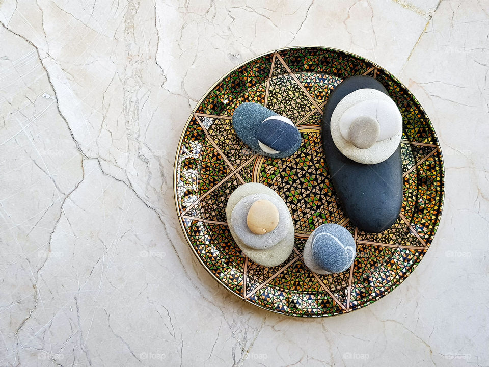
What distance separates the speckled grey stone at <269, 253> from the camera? 33.5 cm
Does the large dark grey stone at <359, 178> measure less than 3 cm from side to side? No
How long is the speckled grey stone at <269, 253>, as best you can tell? 7.0 cm
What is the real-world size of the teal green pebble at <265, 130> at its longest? 5.9 cm
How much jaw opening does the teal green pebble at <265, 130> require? 3.6 cm
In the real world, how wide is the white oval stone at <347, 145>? 5.6 cm
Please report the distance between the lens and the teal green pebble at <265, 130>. 33.0 cm
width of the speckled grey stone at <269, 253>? 4.9 cm
